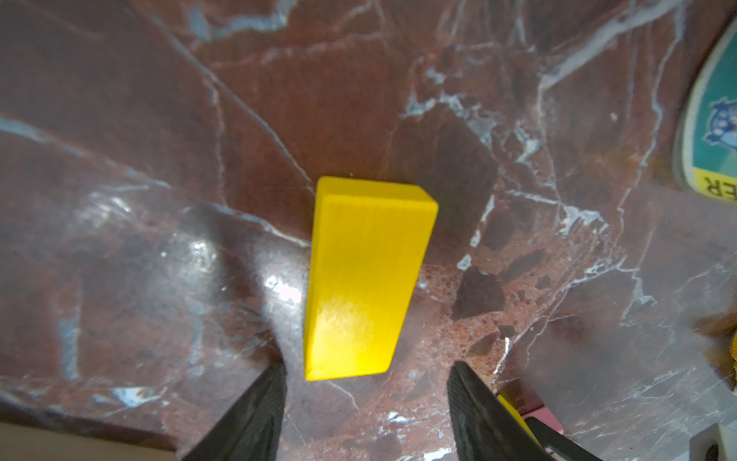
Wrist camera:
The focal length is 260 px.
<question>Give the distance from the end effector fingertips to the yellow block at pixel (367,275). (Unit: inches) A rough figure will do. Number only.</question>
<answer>2</answer>
